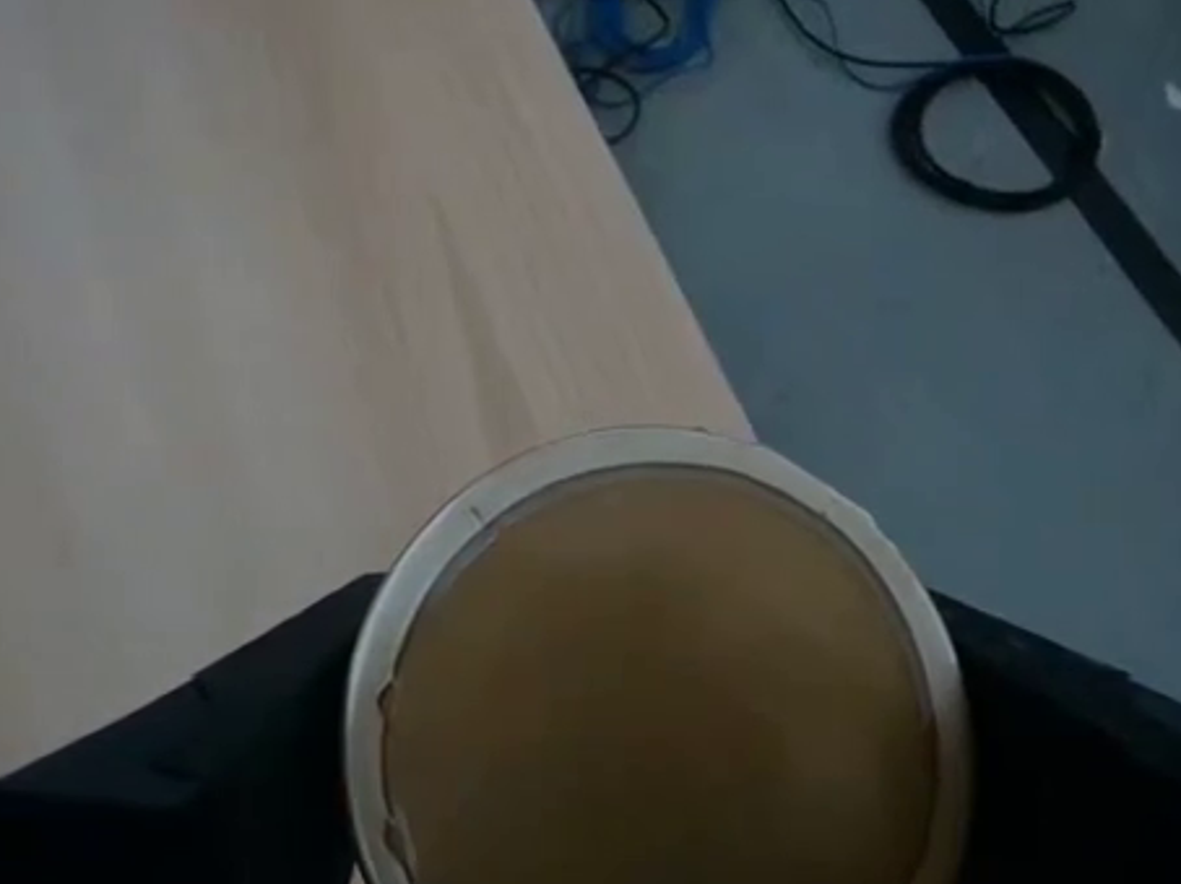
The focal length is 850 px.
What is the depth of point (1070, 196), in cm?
130.9
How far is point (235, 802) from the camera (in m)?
0.062
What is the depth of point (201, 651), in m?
0.194
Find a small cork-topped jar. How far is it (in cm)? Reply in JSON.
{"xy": [659, 726], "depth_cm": 8.0}
